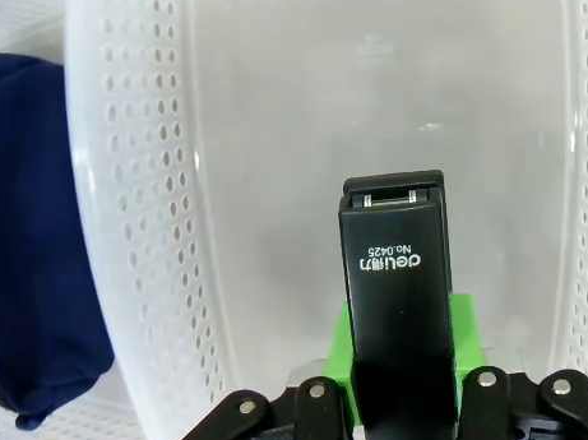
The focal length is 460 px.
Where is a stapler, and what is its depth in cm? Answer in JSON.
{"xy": [394, 283], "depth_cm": 11.7}
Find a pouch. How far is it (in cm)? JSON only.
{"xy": [18, 271], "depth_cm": 20.3}
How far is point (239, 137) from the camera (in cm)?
22.1
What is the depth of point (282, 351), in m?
0.245
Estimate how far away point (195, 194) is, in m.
0.225
